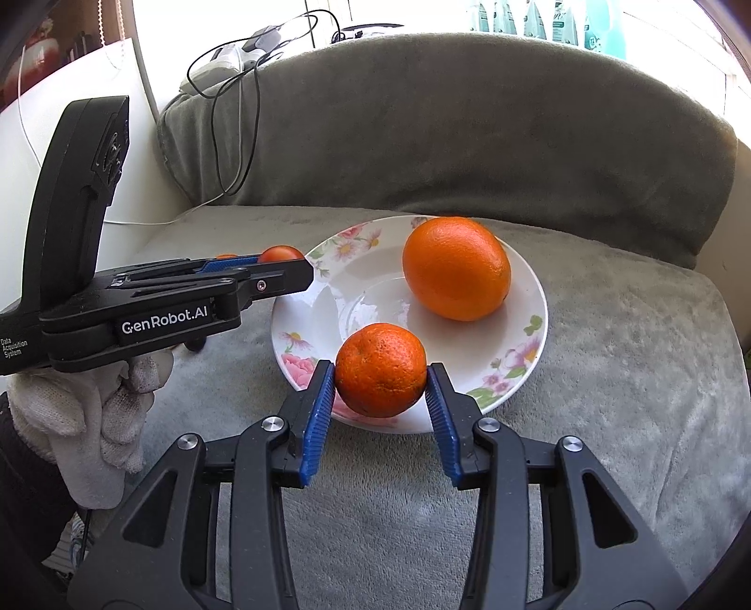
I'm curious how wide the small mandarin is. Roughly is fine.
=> around 4cm
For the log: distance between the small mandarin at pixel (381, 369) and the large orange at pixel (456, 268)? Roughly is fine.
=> around 8cm
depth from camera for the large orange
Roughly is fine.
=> around 16cm
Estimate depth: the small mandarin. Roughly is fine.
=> around 11cm
